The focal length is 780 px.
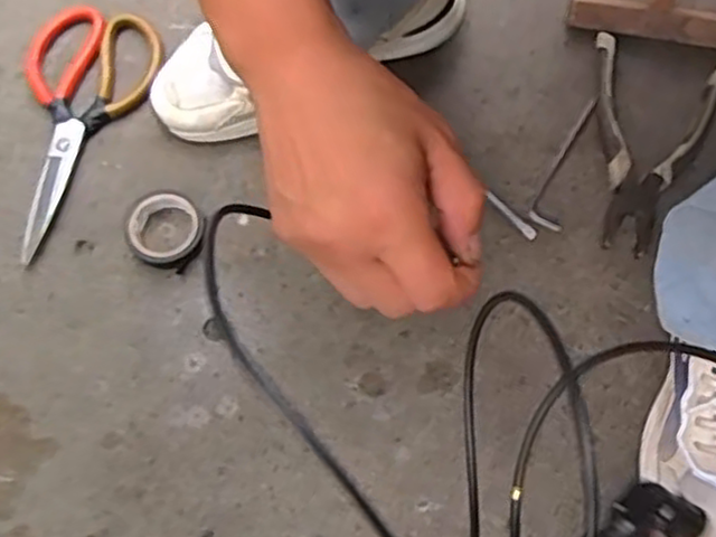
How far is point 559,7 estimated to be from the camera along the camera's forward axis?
0.705m

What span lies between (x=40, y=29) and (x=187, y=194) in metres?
0.201

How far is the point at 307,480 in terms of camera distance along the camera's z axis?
23.02 inches

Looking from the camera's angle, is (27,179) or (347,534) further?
(27,179)

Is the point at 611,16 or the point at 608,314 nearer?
the point at 608,314

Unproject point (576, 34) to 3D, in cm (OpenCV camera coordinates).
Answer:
(19.6, -21.0, 69.4)

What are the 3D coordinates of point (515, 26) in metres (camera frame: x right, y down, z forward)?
(0.143, -0.220, 0.706)

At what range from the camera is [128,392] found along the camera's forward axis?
2.034 feet

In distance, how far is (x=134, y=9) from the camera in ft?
2.346

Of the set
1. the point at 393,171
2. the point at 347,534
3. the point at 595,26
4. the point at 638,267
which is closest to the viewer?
the point at 393,171

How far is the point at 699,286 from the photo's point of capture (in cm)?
48.2

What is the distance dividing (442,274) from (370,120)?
7.8cm

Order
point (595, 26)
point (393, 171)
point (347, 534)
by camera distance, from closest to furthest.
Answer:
point (393, 171)
point (347, 534)
point (595, 26)

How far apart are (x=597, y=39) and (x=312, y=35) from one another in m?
0.404

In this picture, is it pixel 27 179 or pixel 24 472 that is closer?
pixel 24 472

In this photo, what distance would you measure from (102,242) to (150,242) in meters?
0.040

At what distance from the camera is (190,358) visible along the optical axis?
2.042 feet

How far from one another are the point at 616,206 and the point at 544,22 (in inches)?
7.34

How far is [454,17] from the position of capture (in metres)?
0.669

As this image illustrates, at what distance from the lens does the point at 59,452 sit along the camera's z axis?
0.600 m

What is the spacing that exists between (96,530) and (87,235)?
0.232 m

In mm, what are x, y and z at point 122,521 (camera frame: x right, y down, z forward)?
(-172, 186, 582)

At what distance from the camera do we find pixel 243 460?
58.8cm
